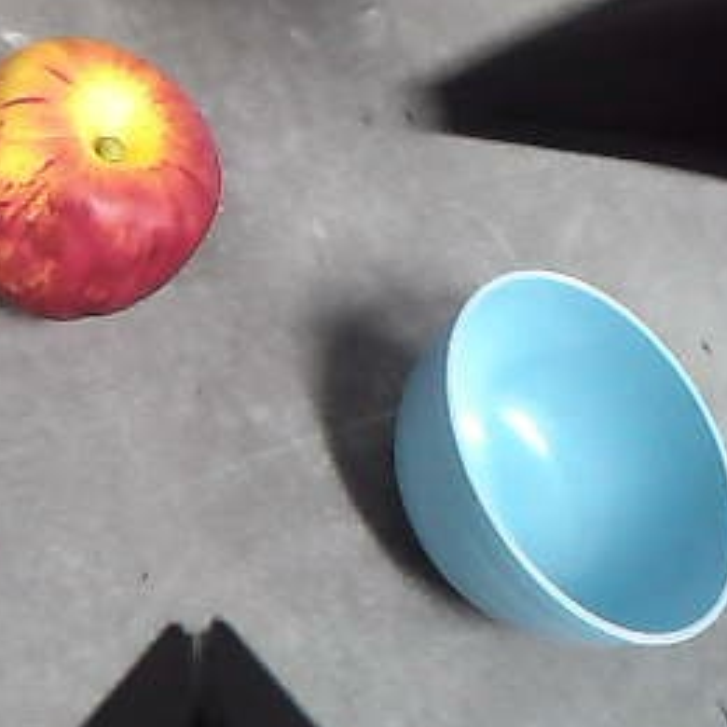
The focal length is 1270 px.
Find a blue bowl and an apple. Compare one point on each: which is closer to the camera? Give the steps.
Blue bowl: at (566, 487), depth: about 45.2 cm
Apple: at (76, 160), depth: about 32.2 cm
Depths: 32.2 < 45.2
Closer to the camera: apple
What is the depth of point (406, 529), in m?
0.416
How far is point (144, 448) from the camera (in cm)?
37.3
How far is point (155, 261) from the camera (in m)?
0.338
